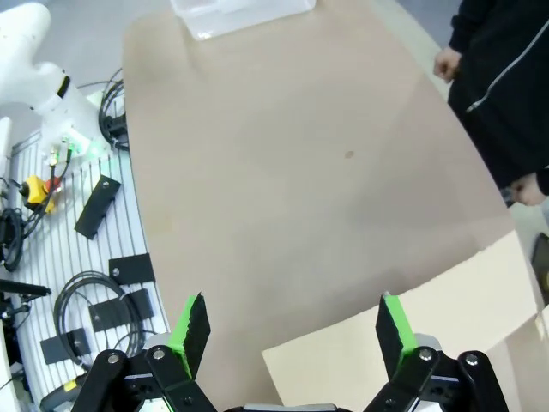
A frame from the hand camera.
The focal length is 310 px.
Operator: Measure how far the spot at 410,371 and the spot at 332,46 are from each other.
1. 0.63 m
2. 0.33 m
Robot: 1
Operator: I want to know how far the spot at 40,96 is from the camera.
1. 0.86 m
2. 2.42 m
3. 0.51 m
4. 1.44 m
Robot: 3
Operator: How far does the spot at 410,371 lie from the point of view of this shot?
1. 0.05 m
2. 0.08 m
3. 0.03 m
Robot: 2
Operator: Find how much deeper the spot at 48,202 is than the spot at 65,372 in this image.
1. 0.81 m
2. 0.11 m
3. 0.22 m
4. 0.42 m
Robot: 2
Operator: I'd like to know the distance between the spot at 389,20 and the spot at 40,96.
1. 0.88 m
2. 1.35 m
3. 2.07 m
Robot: 3
